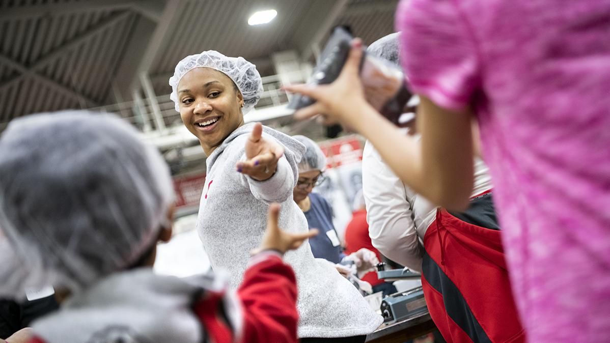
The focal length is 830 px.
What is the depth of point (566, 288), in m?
1.693
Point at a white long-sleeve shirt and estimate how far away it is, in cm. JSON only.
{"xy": [401, 209], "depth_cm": 277.3}
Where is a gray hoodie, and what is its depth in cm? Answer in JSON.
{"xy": [247, 226], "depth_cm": 253.2}
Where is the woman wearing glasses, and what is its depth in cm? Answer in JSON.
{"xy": [324, 213], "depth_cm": 418.4}
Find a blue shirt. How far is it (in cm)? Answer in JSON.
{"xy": [324, 226], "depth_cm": 404.9}
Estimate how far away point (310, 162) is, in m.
4.080
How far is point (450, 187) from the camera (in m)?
1.800
